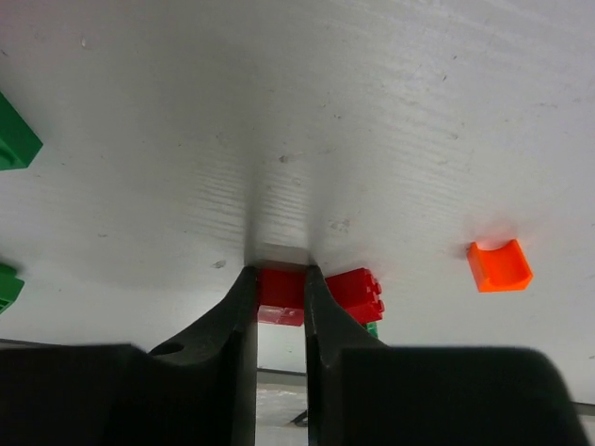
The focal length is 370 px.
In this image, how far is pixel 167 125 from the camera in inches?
3.77

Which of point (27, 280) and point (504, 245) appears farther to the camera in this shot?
point (27, 280)

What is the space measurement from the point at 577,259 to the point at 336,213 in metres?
0.10

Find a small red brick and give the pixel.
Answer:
[281, 290]

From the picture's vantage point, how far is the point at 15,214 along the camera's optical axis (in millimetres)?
124

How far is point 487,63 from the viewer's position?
82 millimetres

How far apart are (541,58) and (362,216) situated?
6.3 cm

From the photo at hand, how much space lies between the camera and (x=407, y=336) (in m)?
0.20

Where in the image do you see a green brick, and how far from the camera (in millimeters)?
(9, 141), 91 millimeters

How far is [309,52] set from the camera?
0.08m

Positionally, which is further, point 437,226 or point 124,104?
point 437,226

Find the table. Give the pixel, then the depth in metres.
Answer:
[297,111], 0.092 metres

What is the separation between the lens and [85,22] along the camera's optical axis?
76 mm

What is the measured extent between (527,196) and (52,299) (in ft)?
0.66

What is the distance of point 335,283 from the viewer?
0.493 feet

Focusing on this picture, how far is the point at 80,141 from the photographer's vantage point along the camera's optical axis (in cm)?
10.0

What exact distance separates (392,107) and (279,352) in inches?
6.79

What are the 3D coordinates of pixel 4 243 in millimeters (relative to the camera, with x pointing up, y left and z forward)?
(-8, 109, 137)

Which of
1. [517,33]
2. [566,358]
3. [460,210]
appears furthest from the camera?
[566,358]

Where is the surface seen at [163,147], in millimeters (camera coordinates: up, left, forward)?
(21, 37, 101)
